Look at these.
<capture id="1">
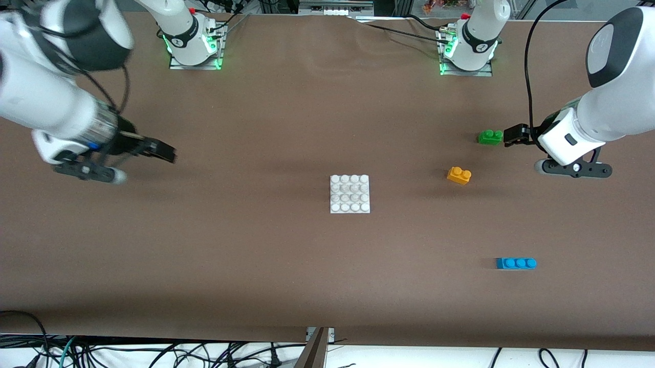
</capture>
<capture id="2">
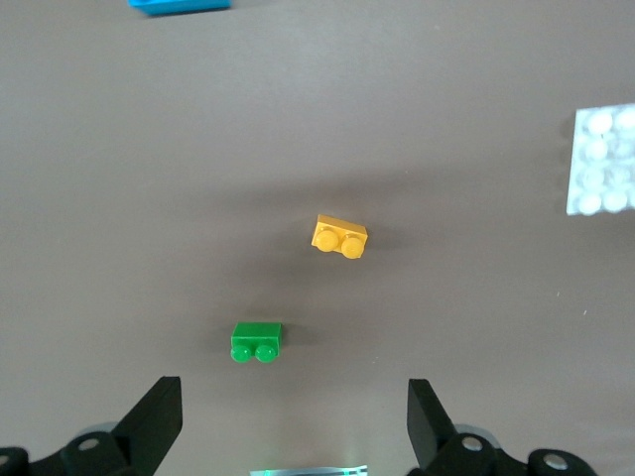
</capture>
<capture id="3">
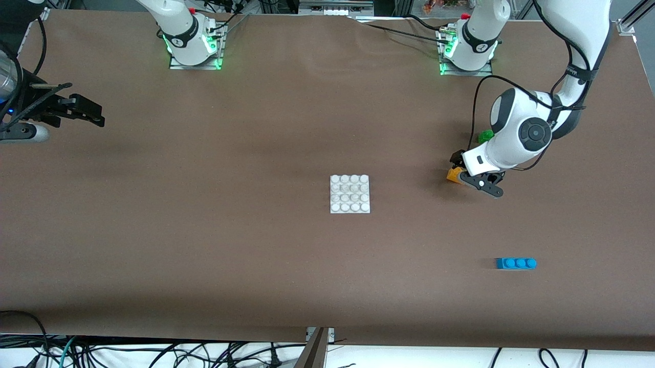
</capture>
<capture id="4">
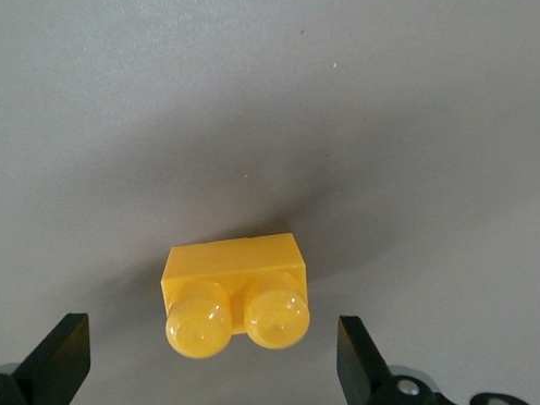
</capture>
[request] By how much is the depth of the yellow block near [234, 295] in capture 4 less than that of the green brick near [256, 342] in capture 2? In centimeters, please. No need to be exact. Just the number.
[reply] 32
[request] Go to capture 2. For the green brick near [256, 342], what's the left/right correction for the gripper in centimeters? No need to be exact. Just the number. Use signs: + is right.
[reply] -7
